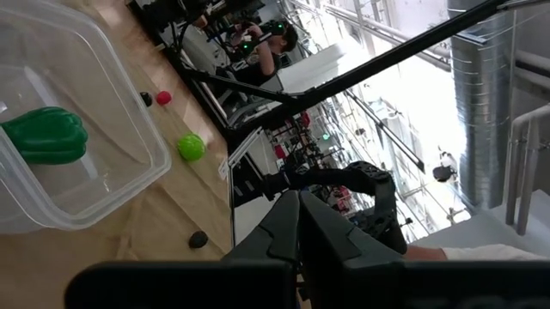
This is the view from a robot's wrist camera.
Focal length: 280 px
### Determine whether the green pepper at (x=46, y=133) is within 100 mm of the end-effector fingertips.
no

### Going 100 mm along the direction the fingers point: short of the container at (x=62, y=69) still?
yes

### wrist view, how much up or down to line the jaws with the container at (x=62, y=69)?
Jog 43 mm up.

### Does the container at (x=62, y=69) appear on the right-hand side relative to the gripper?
no

